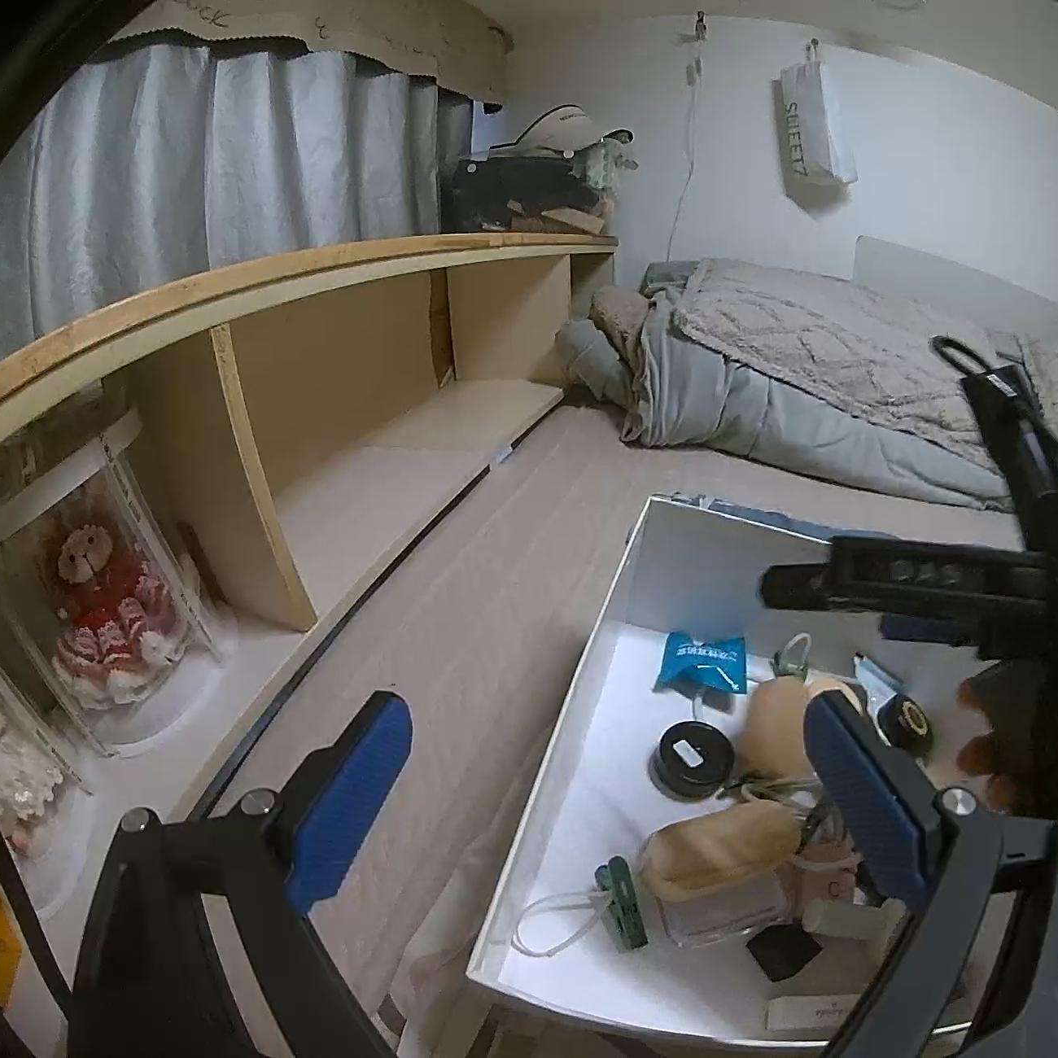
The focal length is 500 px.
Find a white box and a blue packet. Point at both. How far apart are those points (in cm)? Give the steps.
White box: at (691, 567), depth ≈ 36.5 cm
Blue packet: at (719, 666), depth ≈ 35.2 cm
Gap across the image ≈ 7.5 cm
Depth gap = 36.5 - 35.2 = 1.3 cm
Total distance = √(gap across the image² + depth gap²) = √(7.5² + 1.3²) = 7.6 cm
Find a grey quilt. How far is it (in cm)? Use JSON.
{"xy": [832, 387], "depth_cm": 69.9}
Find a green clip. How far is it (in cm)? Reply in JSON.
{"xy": [614, 876], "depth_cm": 21.0}
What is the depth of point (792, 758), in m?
0.272
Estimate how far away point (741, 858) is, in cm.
21.0
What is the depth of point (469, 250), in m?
0.466
